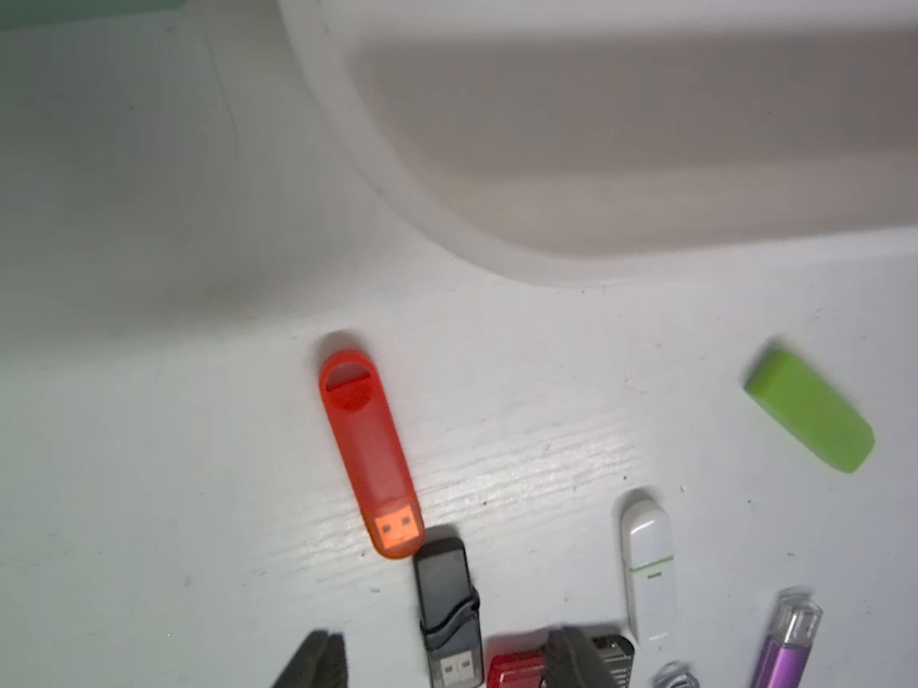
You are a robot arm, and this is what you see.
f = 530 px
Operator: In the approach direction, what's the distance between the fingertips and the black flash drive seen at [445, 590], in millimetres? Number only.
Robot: 59
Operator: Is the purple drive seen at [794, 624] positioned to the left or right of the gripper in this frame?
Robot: right
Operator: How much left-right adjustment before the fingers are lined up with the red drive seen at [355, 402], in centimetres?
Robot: left by 2.7
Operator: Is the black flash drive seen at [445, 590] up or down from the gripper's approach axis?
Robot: down
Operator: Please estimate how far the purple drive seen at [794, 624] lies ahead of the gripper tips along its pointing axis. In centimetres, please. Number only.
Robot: 8.1
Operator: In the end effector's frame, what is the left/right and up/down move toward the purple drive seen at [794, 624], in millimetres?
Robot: right by 136 and down by 99
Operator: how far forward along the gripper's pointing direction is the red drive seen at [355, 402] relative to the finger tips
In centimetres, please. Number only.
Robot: 6.5
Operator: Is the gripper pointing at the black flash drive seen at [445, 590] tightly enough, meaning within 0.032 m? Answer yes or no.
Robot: No
